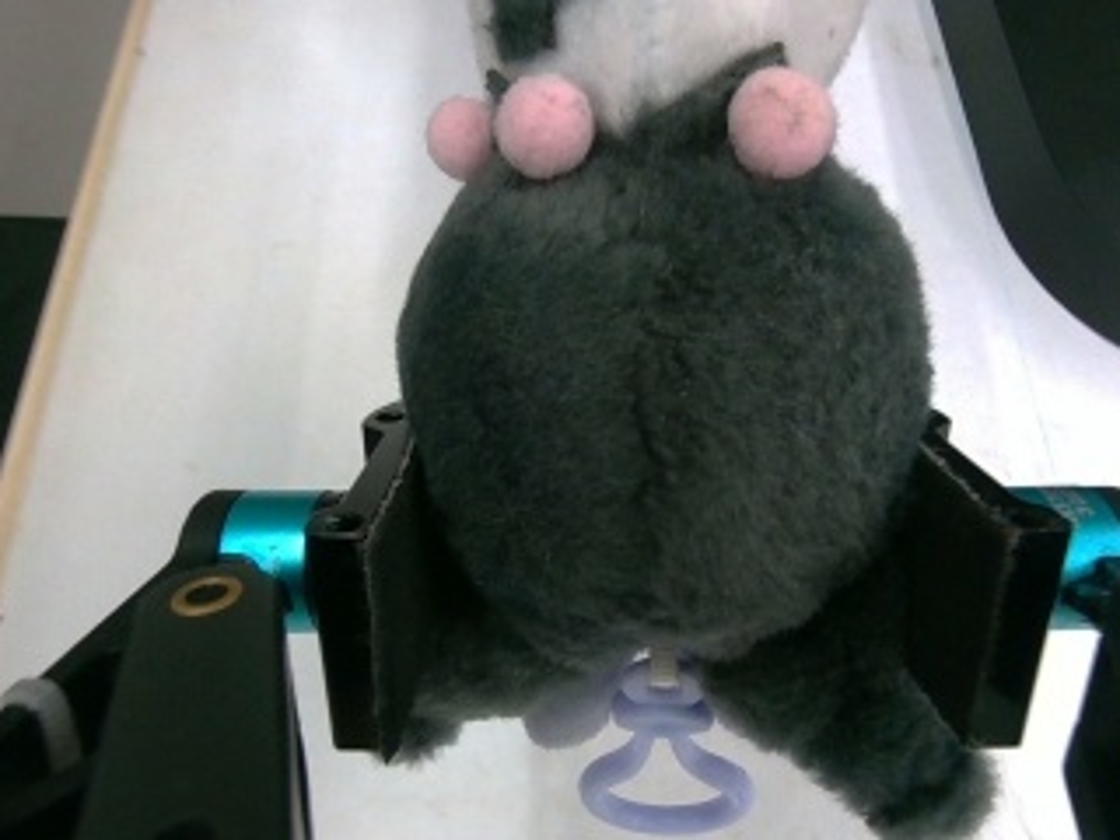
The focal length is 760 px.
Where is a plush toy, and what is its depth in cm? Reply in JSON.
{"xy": [663, 334], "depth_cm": 7.3}
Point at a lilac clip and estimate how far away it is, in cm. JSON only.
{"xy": [663, 708], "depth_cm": 9.4}
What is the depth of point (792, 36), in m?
0.080
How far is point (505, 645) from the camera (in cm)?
8.7
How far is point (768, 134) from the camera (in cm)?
7.4
